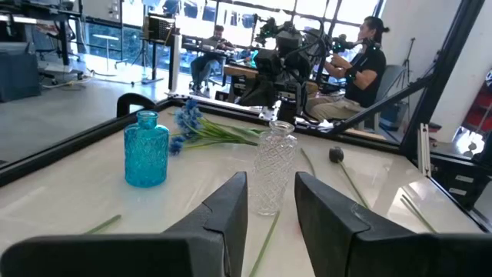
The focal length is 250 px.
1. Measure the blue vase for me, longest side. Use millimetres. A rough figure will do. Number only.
113
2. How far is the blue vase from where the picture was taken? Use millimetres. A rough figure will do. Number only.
357
